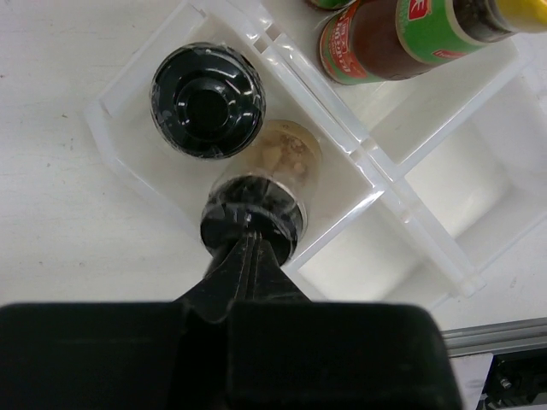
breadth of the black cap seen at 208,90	6 cm
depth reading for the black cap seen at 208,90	14 cm
